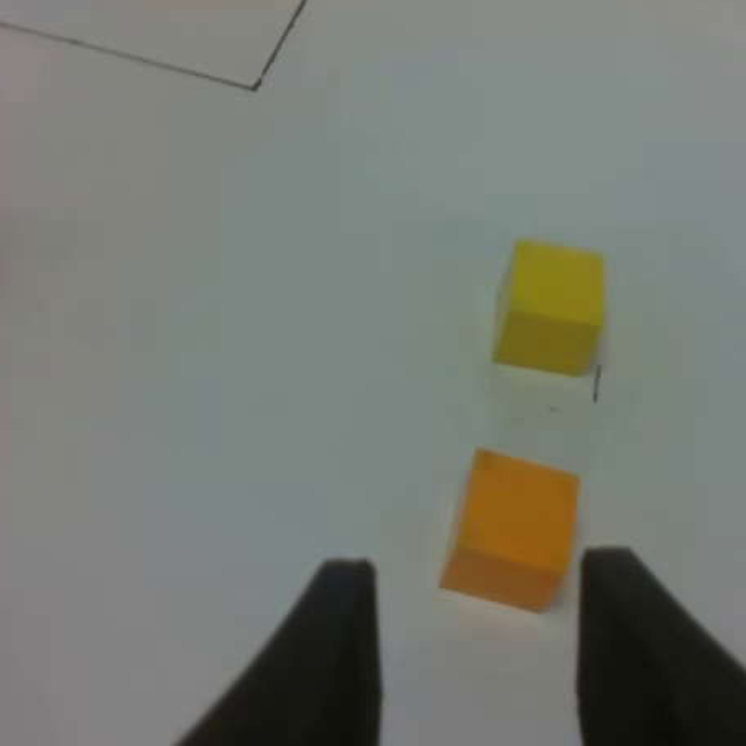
Question: What's the fingertip-to-target distance if the target is the yellow cube @ 551,303 in cm?
Answer: 30.5 cm

Question: fingertips to the orange cube @ 515,524, forward component along the gripper's axis only in cm?
Answer: 20.3 cm

Question: Side offset from my fingertips to the orange cube @ 515,524 in cm?
Answer: right: 3.2 cm

